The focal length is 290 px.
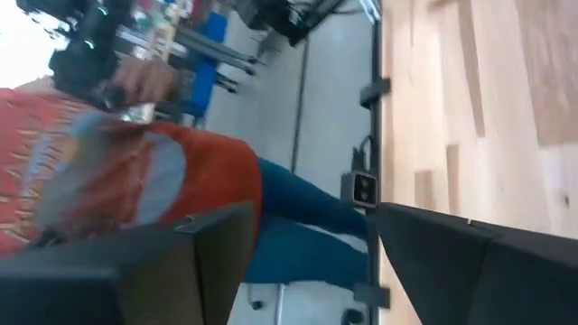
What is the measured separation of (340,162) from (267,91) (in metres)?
1.531

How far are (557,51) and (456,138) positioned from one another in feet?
0.382

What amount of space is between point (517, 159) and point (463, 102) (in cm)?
9.2

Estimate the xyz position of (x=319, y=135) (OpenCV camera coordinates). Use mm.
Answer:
(214, -198, 2067)

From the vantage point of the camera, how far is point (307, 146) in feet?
7.129

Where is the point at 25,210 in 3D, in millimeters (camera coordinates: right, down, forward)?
(-424, 76, 467)

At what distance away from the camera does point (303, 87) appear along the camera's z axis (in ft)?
7.933

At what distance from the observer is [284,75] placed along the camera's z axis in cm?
277.6

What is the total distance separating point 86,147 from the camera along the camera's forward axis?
1.737 feet

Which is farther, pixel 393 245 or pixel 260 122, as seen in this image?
pixel 260 122

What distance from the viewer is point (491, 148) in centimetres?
30.4

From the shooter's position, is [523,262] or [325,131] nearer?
[523,262]

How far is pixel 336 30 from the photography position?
2.209 meters

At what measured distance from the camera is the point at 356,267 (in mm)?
933

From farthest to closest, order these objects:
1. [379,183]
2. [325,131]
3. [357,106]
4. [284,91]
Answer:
[284,91] > [325,131] > [357,106] > [379,183]

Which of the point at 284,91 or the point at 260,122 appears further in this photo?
the point at 260,122

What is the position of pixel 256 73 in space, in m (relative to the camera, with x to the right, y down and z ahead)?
(-0.373, -1.055, 3.410)

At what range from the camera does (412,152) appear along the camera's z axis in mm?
386

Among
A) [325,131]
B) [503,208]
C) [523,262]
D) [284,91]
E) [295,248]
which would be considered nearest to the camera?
[523,262]

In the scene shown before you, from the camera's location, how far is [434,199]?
344 mm

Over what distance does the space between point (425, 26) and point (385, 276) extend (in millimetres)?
352

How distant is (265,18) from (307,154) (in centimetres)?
149.9

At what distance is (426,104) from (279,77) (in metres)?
2.632
